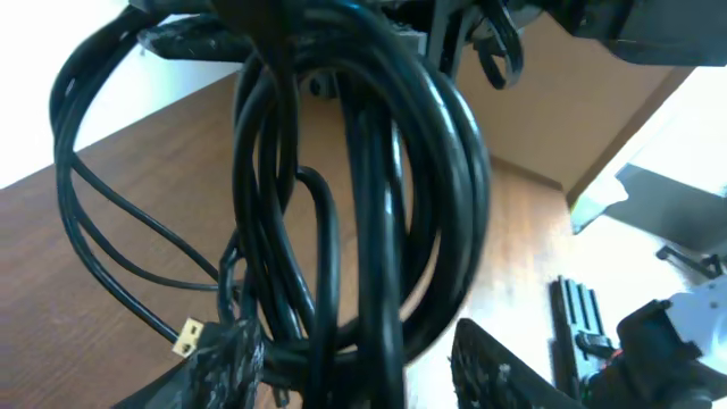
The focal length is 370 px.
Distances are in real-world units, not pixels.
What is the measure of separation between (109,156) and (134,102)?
0.376 feet

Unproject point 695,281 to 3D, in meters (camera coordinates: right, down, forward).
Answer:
(2.004, 0.460, 2.206)

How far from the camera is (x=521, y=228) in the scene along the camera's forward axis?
67.9 cm

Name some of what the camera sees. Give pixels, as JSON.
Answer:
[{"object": "cables", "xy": [375, 170]}, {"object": "gold plug", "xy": [186, 334]}]

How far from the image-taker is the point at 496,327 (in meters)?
0.495

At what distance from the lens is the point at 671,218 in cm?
233.5

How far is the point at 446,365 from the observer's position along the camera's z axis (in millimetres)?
434

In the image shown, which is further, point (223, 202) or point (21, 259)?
point (223, 202)

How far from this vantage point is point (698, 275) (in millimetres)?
2255

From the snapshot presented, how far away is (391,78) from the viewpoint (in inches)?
3.18

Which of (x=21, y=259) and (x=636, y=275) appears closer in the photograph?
(x=21, y=259)

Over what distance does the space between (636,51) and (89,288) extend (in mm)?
504

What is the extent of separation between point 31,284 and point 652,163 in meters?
2.816

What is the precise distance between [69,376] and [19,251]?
6.73 inches

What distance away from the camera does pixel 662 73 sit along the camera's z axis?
0.665 m

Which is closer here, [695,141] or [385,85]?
[385,85]

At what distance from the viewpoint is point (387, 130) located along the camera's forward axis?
0.086 metres

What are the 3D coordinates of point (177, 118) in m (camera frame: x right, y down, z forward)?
(-0.336, -0.156, 0.662)
